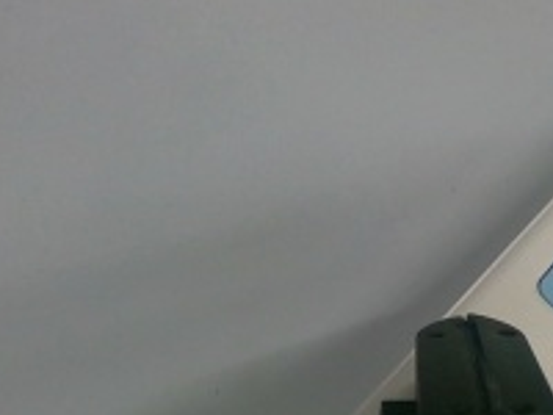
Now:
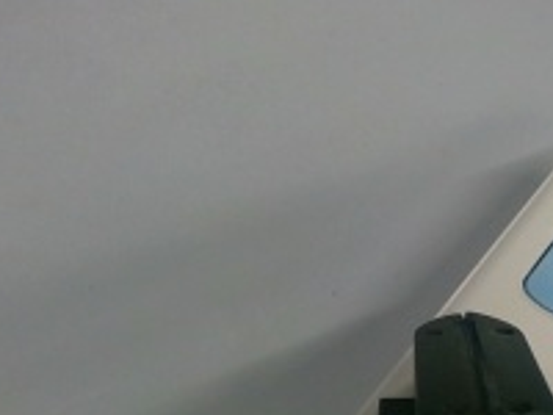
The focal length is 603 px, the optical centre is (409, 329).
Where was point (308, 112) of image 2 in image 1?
[425, 37]
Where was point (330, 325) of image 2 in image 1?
[444, 214]
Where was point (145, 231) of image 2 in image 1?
[284, 123]
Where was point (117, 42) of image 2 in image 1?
out of view
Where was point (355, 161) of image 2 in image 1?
[466, 82]
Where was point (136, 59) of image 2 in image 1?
out of view
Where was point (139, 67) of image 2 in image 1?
out of view
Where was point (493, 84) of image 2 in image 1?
out of view
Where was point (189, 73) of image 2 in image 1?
out of view
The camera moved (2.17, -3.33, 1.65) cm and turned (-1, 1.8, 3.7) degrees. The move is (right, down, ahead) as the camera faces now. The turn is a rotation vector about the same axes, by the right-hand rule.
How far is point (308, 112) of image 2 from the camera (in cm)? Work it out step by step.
In image 1: (425, 37)
Lens distortion: small
Corrected for the turn = (425, 37) rotated by (1, -1.8, -3.7) degrees = (387, 24)
Parallax in y = 24 - 112 = -88 px
Pixels from centre = 24 - 329 = -305 px
Depth = (focal length · move down - pixels from centre · move ahead) / parallax = (603 · (-3.33) - (-305) · 1.65) / (-88) = (-2007.99 - (-503.25)) / (-88) = -1504.74 / (-88) = 17.1 cm
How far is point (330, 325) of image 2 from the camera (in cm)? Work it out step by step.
In image 1: (444, 214)
Lens distortion: small
Corrected for the turn = (444, 214) rotated by (1, -1.8, -3.7) degrees = (417, 202)
Parallax in y = 202 - 325 = -123 px
Pixels from centre = 202 - 329 = -127 px
Depth = (focal length · move down - pixels from centre · move ahead) / parallax = (603 · (-3.33) - (-127) · 1.65) / (-123) = (-2007.99 - (-209.55)) / (-123) = -1798.44 / (-123) = 14.6 cm
